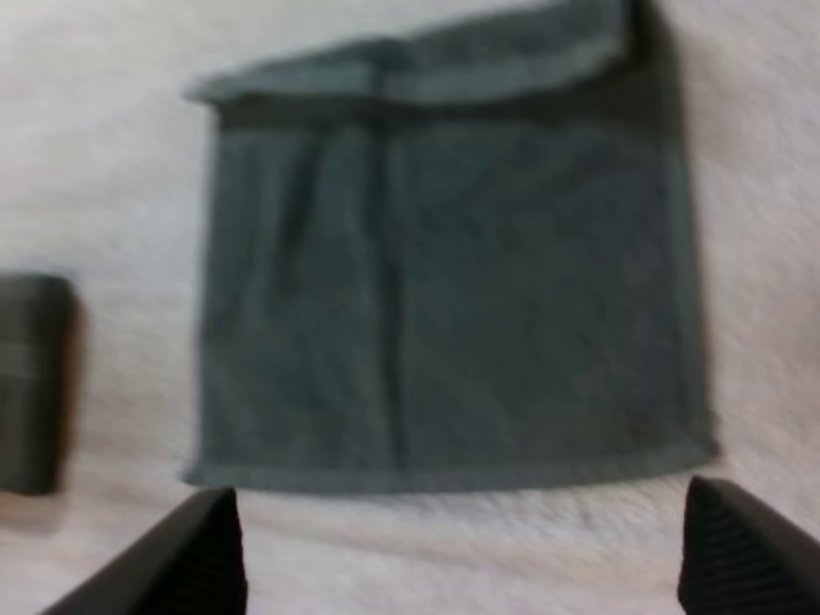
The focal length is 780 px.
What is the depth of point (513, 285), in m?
0.349
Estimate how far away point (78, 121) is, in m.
0.518
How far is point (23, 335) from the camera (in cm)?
50.9
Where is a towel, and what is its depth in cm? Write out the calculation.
Location: (449, 283)
Opposite edges: (411, 35), (452, 490)
Size in pixels = √((452 - 411)² + (490 - 35)²) = 457 px
Real size ≈ 22.5 cm
Depth = focal length · real size / size in pixels = 780 · 22.5 / 457 = 38.4 cm
